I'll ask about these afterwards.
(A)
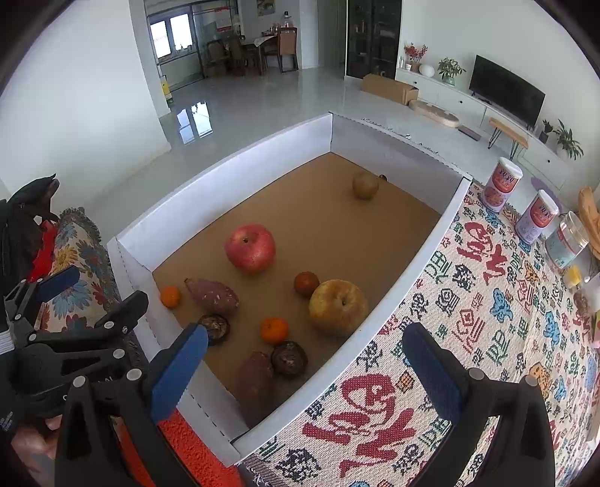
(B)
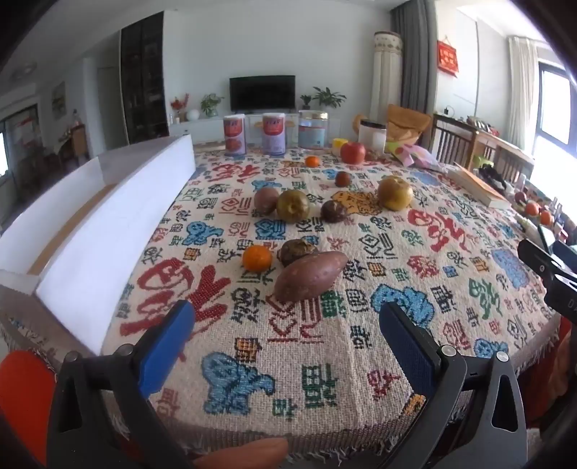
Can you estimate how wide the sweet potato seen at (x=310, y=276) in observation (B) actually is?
1.6 inches
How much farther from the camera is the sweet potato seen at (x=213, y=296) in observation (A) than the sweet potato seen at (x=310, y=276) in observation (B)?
1.8 inches
